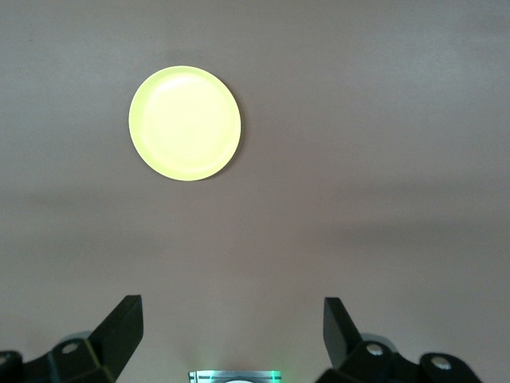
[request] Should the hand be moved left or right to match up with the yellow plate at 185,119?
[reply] left
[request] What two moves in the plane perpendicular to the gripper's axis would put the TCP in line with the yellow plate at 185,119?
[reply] 10.6 centimeters left / 14.1 centimeters up
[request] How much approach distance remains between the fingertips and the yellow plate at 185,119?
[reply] 37.4 centimeters
